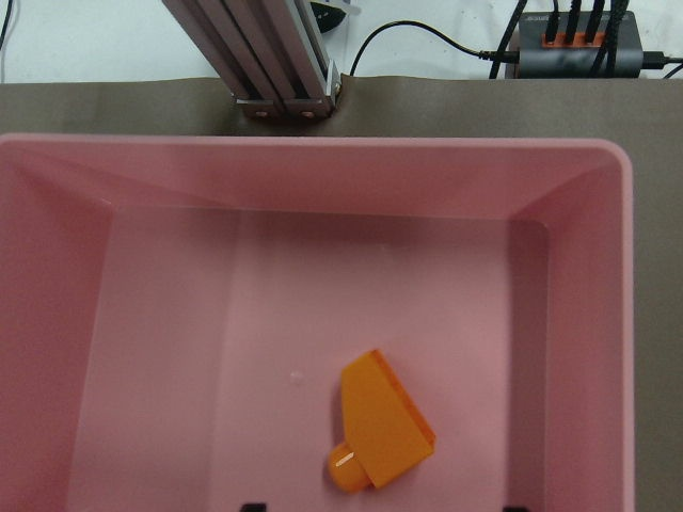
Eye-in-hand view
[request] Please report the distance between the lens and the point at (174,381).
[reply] I'd estimate 329 mm.
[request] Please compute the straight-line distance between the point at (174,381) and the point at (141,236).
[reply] roughly 106 mm
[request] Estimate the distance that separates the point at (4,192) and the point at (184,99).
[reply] It's about 143 mm.
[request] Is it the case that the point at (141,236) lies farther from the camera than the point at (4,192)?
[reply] yes
